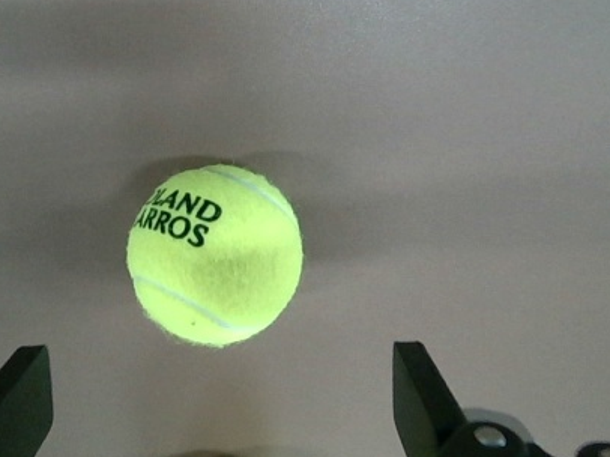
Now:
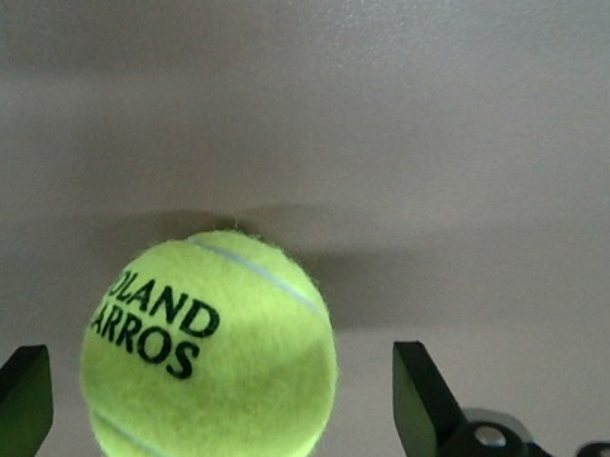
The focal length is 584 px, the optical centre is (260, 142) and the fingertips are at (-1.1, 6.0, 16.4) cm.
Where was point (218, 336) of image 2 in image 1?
[220, 221]
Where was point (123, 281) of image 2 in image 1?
[156, 195]
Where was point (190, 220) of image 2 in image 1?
[197, 162]
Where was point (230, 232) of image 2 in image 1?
[229, 165]
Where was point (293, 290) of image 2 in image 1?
[271, 198]
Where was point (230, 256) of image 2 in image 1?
[229, 176]
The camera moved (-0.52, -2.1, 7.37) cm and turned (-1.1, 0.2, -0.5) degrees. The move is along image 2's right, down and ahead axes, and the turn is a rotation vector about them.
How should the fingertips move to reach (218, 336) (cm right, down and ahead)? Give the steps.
Match in image 1: (220, 221)
Lens distortion: small
With the camera's turn undone = (220, 221) rotated by (1.1, -0.2, 0.5) degrees = (217, 209)
Shift in y = 209 - 336 = -127 px
Pixels from centre = 209 - 142 = 67 px
Depth = (focal length × move down - pixels from centre × move ahead) / shift = (584 × (-2.1) - 67 × 7.37) / (-127) = (-1226.4 - 493.79) / (-127) = -1720.19 / (-127) = 13.5 cm
Right of the camera = (x - centre x) × depth / focal length = (218 - 260) × 13.5 / 584 = -1.0 cm
Down from the camera = (y - centre y) × depth / focal length = (336 - 142) × 13.5 / 584 = 4.5 cm
Offset = (right, down, depth) - fingertips = (-1.0, 4.5, 13.5) - (-1.1, 6.0, 16.4) = (0.1, -1.5, -2.9) cm
Between the fingers? maybe
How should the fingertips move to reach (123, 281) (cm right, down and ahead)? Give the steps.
Match in image 1: (156, 195)
Lens distortion: small
With the camera's turn undone = (156, 195) rotated by (1.1, -0.2, 0.5) degrees = (154, 183)
Shift in y = 183 - 281 = -98 px
Pixels from centre = 183 - 142 = 41 px
Depth = (focal length × move down - pixels from centre × move ahead) / shift = (584 × (-2.1) - 41 × 7.37) / (-98) = (-1226.4 - 302.17) / (-98) = -1528.57 / (-98) = 15.6 cm
Right of the camera = (x - centre x) × depth / focal length = (123 - 260) × 15.6 / 584 = -3.7 cm
Down from the camera = (y - centre y) × depth / focal length = (281 - 142) × 15.6 / 584 = 3.7 cm
Offset = (right, down, depth) - fingertips = (-3.7, 3.7, 15.6) - (-1.1, 6.0, 16.4) = (-2.6, -2.3, -0.8) cm
Between the fingers? no
